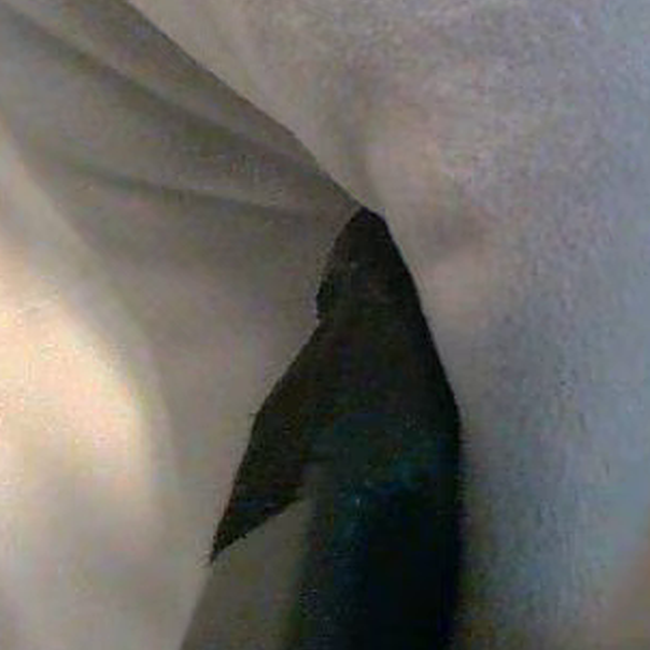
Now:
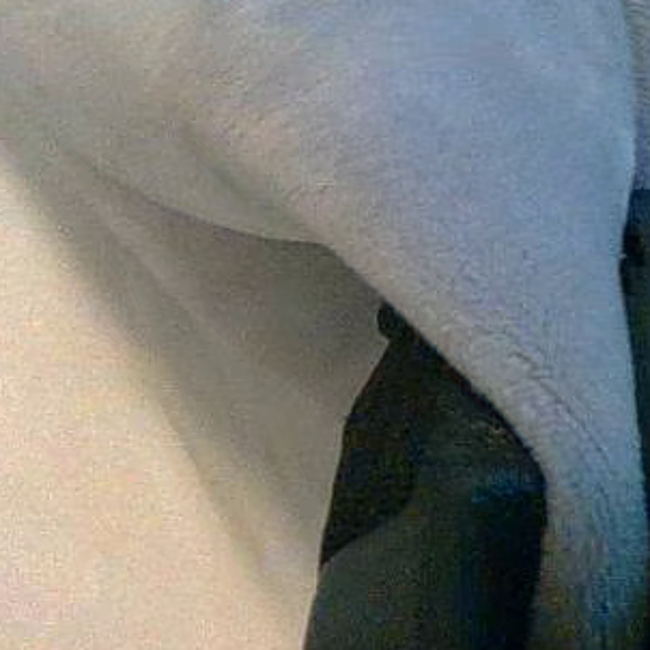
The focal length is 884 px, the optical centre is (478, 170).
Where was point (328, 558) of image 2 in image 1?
on the gripper
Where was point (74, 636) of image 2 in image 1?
out of view
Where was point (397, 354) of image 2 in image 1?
on the gripper
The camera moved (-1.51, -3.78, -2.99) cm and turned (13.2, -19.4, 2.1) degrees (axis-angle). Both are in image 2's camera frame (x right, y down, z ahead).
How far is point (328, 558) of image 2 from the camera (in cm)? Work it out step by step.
Same point in image 1: it moves with the camera, so can't triangulate
Depth by eye ≈ 5.6 cm
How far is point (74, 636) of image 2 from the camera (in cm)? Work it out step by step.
Same point in image 1: out of view, so can't triangulate
Depth by eye ≈ 19.7 cm
